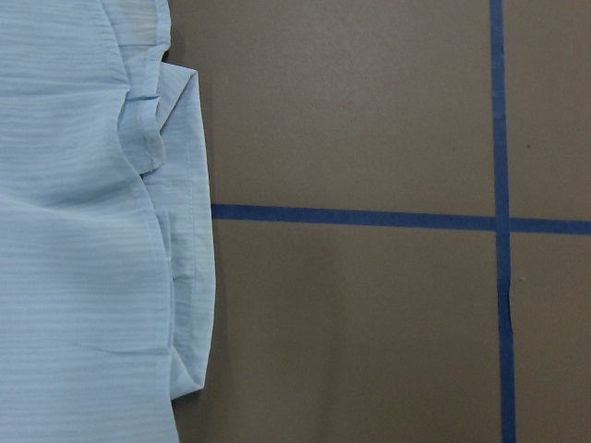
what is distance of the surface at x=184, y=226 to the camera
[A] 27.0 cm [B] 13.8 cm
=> A
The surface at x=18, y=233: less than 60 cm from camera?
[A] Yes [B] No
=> A
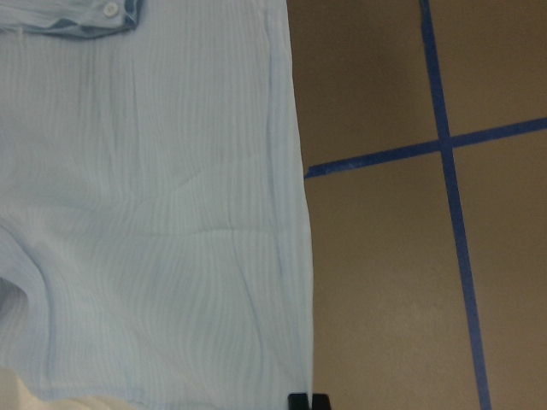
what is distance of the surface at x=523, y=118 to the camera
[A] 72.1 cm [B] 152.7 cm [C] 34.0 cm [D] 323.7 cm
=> C
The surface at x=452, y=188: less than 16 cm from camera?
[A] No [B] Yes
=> A
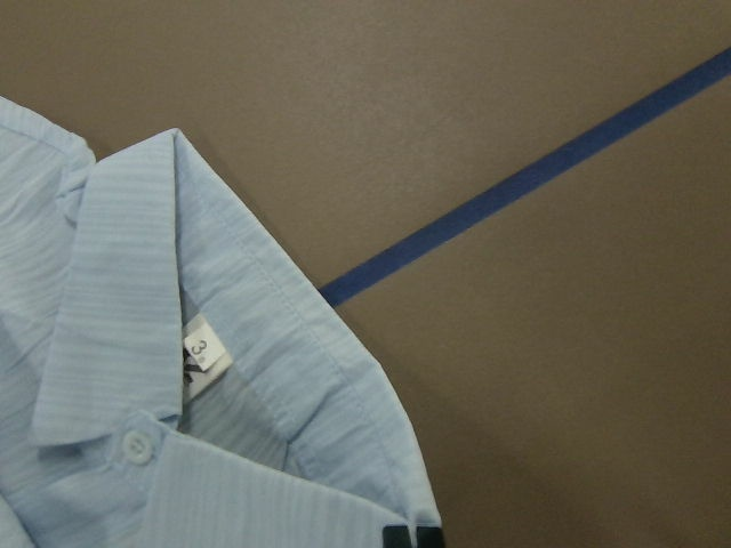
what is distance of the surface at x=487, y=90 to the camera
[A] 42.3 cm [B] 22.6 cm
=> B
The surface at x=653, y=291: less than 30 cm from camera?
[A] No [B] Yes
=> B
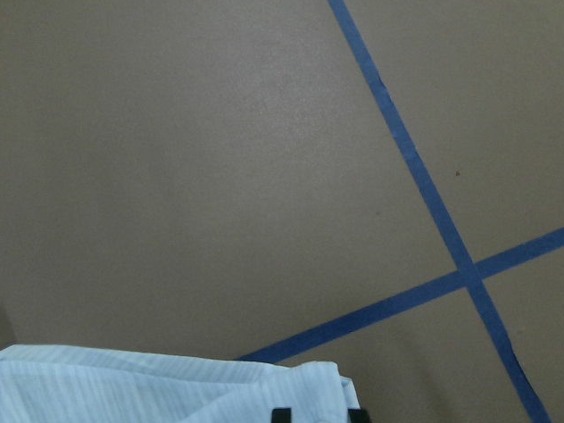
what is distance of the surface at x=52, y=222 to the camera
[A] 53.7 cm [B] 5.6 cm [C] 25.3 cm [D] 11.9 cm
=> C
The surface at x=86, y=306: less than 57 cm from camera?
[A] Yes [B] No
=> A
